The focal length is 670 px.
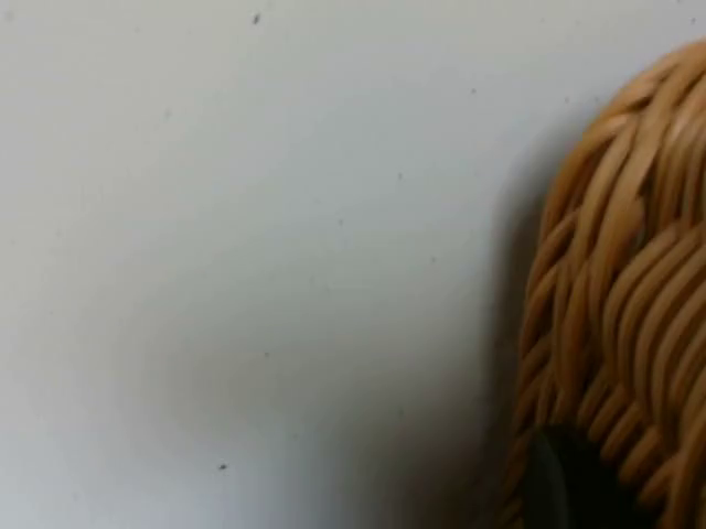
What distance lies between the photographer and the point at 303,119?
0.11 metres

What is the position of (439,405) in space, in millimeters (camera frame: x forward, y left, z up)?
(157, -19, -30)

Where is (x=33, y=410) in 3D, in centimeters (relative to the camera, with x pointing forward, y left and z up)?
(10.1, 4.8, -2.0)

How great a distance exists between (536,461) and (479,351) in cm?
4.8

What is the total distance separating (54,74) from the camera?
0.289 feet

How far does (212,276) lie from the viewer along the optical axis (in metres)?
0.11

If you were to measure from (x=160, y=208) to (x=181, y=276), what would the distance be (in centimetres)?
1.2

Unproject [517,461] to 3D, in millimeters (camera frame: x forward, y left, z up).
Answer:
(134, -32, -36)

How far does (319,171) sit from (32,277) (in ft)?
0.16

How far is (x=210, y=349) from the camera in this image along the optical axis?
118 mm

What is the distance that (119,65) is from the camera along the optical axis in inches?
3.67

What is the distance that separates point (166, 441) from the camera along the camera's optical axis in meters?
0.12

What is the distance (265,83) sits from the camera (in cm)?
10.7

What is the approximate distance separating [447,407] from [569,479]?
6.3 cm

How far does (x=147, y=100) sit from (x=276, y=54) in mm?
22

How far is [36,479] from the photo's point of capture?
0.341ft

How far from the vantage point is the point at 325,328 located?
0.13m

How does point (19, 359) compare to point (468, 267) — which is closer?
point (19, 359)

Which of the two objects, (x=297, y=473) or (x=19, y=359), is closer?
(x=19, y=359)

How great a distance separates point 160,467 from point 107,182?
0.169 ft

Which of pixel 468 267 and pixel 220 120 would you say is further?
pixel 468 267
